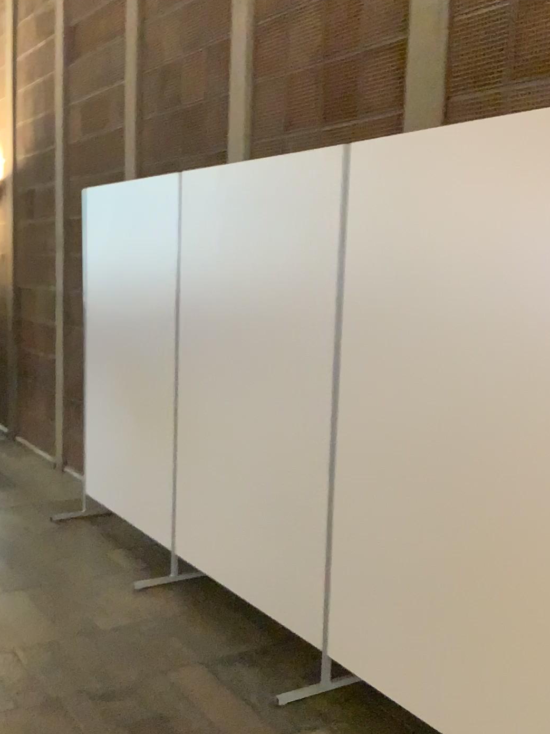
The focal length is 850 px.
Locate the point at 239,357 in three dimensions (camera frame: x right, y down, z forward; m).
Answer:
(-0.14, -0.04, 3.46)

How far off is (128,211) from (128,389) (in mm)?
928

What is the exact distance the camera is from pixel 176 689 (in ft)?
9.80

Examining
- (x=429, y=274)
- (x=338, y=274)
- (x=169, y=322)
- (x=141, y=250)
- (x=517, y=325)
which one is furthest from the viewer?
(x=141, y=250)

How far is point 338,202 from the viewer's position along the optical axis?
9.44ft

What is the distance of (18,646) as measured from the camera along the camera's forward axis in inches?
129

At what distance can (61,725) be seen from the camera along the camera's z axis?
2.73 metres

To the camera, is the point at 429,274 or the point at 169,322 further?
the point at 169,322

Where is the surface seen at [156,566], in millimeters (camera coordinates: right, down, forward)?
(-580, 982, 4145)

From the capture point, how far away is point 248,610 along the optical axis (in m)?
3.63

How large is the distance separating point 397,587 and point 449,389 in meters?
0.68

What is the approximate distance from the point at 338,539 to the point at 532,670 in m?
0.88

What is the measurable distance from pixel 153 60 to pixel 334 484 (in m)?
2.80

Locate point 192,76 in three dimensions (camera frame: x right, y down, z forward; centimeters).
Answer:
(-42, -147, 431)

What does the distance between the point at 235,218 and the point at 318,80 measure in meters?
0.63

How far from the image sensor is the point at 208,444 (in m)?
3.73

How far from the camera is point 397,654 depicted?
2708mm

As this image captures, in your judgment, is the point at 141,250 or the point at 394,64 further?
the point at 141,250

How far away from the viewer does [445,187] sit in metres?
2.45

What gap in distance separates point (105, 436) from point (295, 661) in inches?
82.0

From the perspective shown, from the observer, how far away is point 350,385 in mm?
2868

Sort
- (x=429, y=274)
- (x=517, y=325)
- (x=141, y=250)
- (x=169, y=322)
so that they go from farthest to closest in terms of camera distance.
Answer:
(x=141, y=250)
(x=169, y=322)
(x=429, y=274)
(x=517, y=325)
